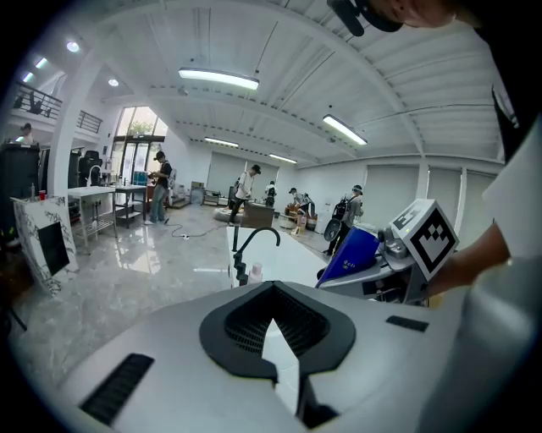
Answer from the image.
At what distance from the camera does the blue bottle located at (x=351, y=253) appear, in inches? approximately 6.3 in
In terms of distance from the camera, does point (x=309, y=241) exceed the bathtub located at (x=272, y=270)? yes
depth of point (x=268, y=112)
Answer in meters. approximately 2.241 m
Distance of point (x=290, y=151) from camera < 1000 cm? yes
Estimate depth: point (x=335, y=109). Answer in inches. approximately 72.8 in
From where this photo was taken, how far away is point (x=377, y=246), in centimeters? approximately 15.2 cm
